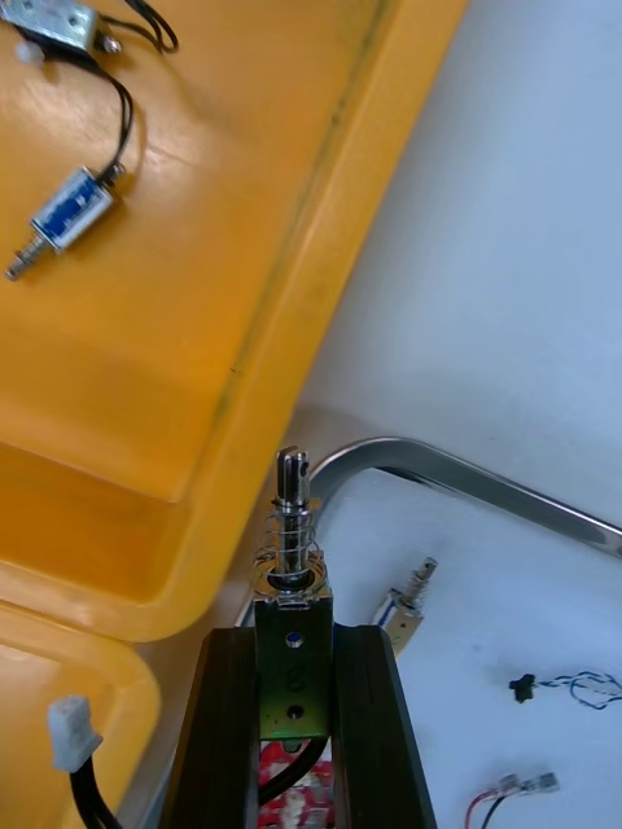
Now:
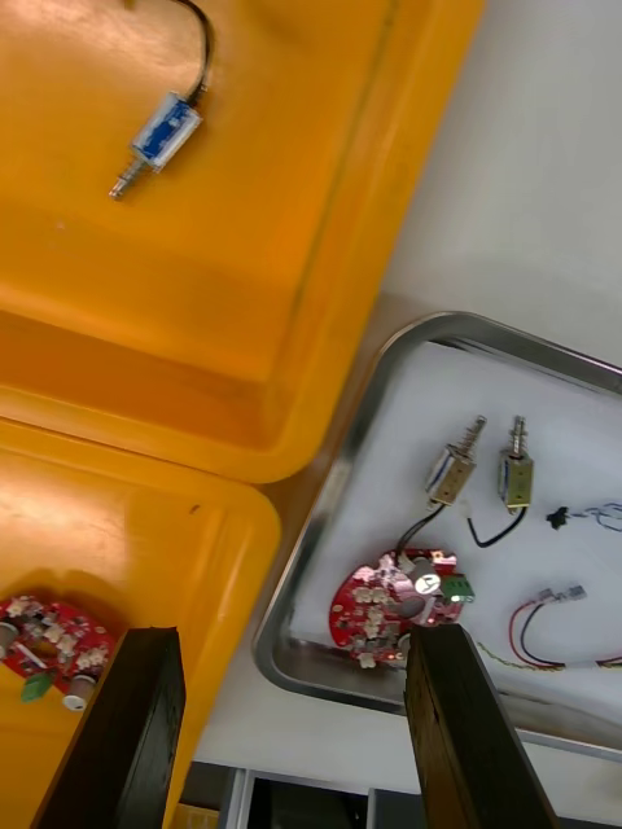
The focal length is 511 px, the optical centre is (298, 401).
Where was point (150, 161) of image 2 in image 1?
[51, 240]
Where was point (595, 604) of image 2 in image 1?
[570, 797]
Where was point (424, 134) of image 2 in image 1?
[353, 233]
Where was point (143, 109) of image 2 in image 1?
[53, 184]
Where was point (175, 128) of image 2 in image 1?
[82, 207]
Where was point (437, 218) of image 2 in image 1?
[383, 329]
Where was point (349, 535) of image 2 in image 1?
hidden
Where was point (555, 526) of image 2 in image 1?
[519, 698]
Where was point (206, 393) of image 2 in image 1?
[94, 513]
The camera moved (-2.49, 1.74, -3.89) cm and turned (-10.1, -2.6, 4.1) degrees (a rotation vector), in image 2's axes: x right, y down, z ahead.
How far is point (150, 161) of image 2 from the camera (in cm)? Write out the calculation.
Same point in image 1: (51, 240)
Lens distortion: small
With the camera's turn undone = (51, 240) rotated by (10.1, 2.6, -4.1) degrees = (48, 158)
Shift in x = 48 - 150 = -102 px
Pixels from centre = 48 - 298 = -250 px
Depth = (focal length · move right - pixels from centre · move ahead) / shift = (511 · (-2.49) - (-250) · (-3.89)) / (-102) = (-1272.39 - 972.5) / (-102) = -2244.89 / (-102) = 22.0 cm
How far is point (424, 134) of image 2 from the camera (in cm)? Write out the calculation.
Same point in image 1: (353, 233)
Lens distortion: small
With the camera's turn undone = (353, 233) rotated by (10.1, 2.6, -4.1) degrees = (365, 120)
Shift in x = 365 - 424 = -59 px
Pixels from centre = 365 - 298 = 67 px
Depth = (focal length · move right - pixels from centre · move ahead) / shift = (511 · (-2.49) - 67 · (-3.89)) / (-59) = (-1272.39 - (-260.63)) / (-59) = -1011.76 / (-59) = 17.1 cm
